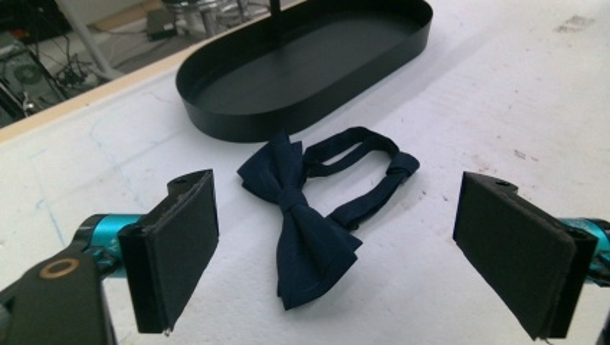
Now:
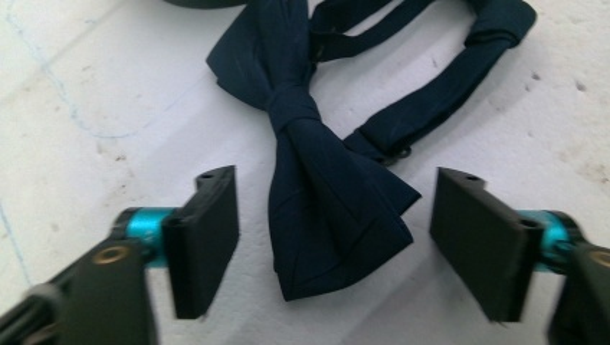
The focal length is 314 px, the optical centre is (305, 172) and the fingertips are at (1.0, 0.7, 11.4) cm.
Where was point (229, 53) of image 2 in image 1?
[253, 168]
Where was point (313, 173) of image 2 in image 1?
[306, 232]
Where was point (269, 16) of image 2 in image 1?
[282, 151]
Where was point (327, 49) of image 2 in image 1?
[312, 171]
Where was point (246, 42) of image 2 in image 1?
[265, 163]
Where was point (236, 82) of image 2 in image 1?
[258, 184]
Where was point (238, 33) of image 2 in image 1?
[259, 158]
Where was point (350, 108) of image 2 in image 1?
[324, 204]
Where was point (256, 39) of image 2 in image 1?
[271, 162]
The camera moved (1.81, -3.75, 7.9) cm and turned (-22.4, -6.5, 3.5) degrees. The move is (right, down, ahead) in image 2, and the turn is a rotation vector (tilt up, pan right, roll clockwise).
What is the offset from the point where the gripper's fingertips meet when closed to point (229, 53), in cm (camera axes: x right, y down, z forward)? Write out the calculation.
Same point in image 1: (253, 168)
Lens distortion: small
With the camera's turn undone = (253, 168) rotated by (22.4, 6.5, -3.5) degrees = (283, 41)
Parallax in x = 283 - 229 = 54 px
Pixels from centre = 283 - 305 = -22 px
Depth = (focal length · move right - pixels from centre · move ahead) / parallax = (314 · 1.81 - (-22) · 7.9) / 54 = (568.34 - (-173.8)) / 54 = 742.14 / 54 = 13.7 cm
Right of the camera = (x - centre x) · depth / focal length = (229 - 305) · 13.7 / 314 = -3.3 cm
Down from the camera = (y - centre y) · depth / focal length = (53 - 172) · 13.7 / 314 = -5.2 cm
From the fingertips = (right, down, depth) - fingertips = (-3.3, -5.2, 13.7) - (1.0, 0.7, 11.4) = (-4.3, -5.9, 2.3) cm
Would closing now pinch that exact spot? no
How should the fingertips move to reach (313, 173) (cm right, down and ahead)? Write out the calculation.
Same point in image 1: (306, 232)
Lens distortion: small
With the camera's turn undone = (306, 232) rotated by (22.4, 6.5, -3.5) degrees = (342, 106)
Parallax in y = 106 - 173 = -67 px
Pixels from centre = 106 - 172 = -66 px
Depth = (focal length · move down - pixels from centre · move ahead) / parallax = (314 · (-3.75) - (-66) · 7.9) / (-67) = (-1177.5 - (-521.4)) / (-67) = -656.1 / (-67) = 9.8 cm
Right of the camera = (x - centre x) · depth / focal length = (313 - 305) · 9.8 / 314 = 0.2 cm
Down from the camera = (y - centre y) · depth / focal length = (173 - 172) · 9.8 / 314 = 0.0 cm
From the fingertips = (right, down, depth) - fingertips = (0.2, 0.0, 9.8) - (1.0, 0.7, 11.4) = (-0.8, -0.7, -1.6) cm
Would closing now pinch that exact spot? maybe
